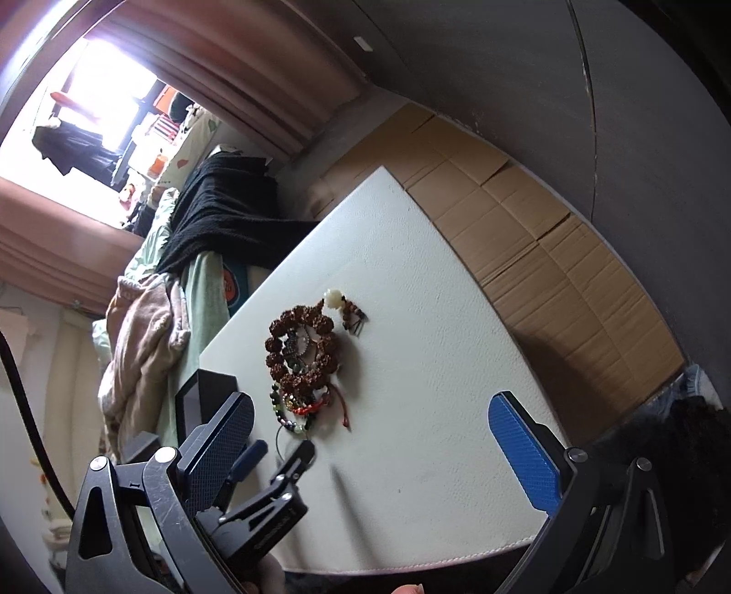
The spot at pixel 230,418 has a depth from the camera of 9 centimetres.
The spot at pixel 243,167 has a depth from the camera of 100 centimetres.
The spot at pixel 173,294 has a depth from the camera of 60 centimetres.
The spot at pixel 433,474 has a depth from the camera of 17 centimetres.
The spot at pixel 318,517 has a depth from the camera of 21 centimetres.
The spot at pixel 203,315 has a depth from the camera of 53 centimetres.
